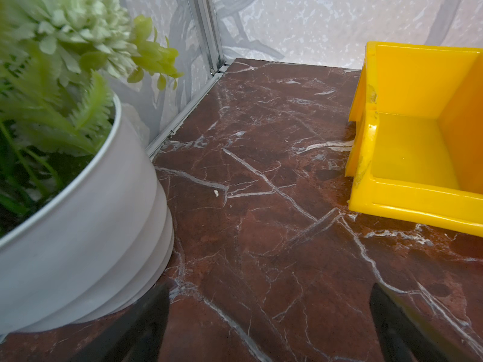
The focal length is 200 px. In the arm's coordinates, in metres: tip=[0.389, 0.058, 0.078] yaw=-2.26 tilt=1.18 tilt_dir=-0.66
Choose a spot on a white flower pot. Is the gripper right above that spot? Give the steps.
White flower pot: at (74, 234)
Spot straight below the gripper: (272, 322)
Offset right in the image ≈ -0.077 m
Offset up in the image ≈ 0.016 m
Image right, in the arm's axes = (cos(yaw), sin(yaw)) = (cos(-2.26), sin(-2.26)) = (-0.636, -0.772)
Image up, in the arm's axes = (-sin(yaw), cos(yaw)) = (0.772, -0.636)
Move = offset right * image right + offset up * image up = -0.077 * (-0.636, -0.772) + 0.016 * (0.772, -0.636) = (0.061, 0.049) m
New position = tip + move = (0.389, 0.058) + (0.061, 0.049) = (0.450, 0.107) m
Length of the move = sqrt(0.061^2 + 0.049^2) = 0.078 m
Lined up (within 0.02 m)? 0.078 >= 0.02, so no
